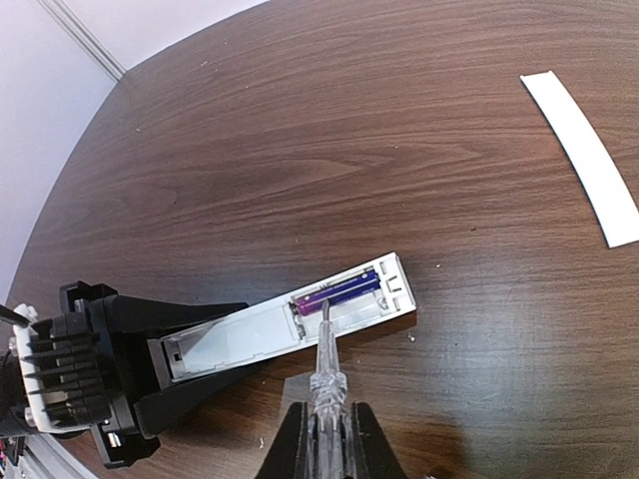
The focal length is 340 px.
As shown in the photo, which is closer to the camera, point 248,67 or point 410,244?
point 410,244

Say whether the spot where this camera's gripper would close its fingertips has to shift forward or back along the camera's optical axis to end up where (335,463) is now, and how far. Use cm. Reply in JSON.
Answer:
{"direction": "back", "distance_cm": 3.0}

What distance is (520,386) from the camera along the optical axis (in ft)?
0.437

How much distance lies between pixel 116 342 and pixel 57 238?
390 millimetres

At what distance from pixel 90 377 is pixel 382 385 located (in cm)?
13.3

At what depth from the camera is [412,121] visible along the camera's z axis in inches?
9.19

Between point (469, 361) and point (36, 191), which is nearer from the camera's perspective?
point (469, 361)

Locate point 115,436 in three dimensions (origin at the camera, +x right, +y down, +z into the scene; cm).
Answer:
(-10.5, 10.0, 12.7)

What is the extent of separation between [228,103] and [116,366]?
30.2cm

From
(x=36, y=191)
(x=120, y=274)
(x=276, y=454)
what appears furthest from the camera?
(x=36, y=191)

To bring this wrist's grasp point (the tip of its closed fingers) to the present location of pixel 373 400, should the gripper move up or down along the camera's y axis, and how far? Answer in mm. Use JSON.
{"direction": "down", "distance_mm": 28}

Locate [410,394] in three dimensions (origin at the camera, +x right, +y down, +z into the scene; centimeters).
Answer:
(4.3, 7.8, 15.2)

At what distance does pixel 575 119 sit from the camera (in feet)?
0.588

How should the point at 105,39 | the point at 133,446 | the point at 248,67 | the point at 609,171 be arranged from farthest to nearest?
the point at 105,39 > the point at 248,67 > the point at 609,171 > the point at 133,446

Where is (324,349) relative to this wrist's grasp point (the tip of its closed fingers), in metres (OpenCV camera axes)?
(-0.001, -0.013, 0.028)

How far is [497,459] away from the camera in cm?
12.1

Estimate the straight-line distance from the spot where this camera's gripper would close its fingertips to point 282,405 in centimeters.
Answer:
9.4

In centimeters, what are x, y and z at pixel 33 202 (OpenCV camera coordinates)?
(-58.4, -7.1, 50.3)

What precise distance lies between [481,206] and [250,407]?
181 mm

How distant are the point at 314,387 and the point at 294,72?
12.49 inches

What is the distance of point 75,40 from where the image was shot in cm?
57.0

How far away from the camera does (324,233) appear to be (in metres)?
0.217

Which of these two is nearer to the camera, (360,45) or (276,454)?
(276,454)

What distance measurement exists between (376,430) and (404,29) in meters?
0.352

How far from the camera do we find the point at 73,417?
0.071m

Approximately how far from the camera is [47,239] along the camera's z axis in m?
0.412

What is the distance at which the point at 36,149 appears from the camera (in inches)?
20.17
